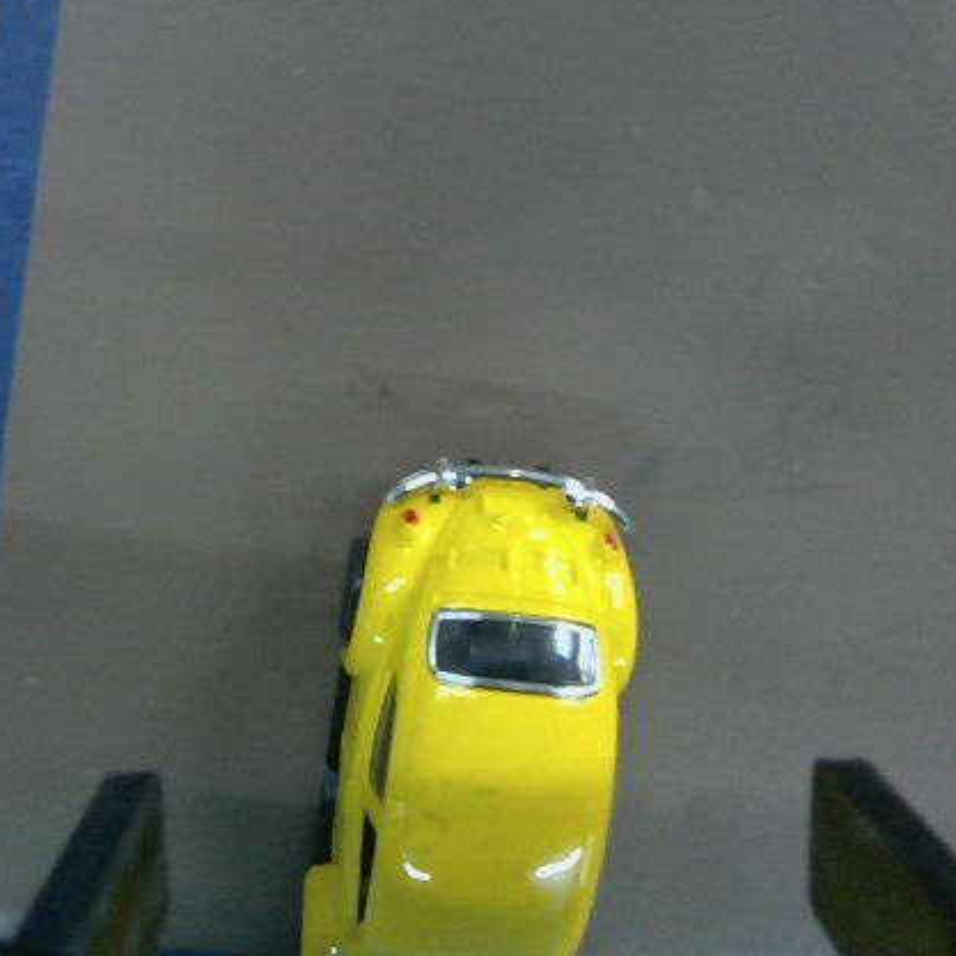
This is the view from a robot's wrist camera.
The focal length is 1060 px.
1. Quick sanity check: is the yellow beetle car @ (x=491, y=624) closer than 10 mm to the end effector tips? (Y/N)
N.
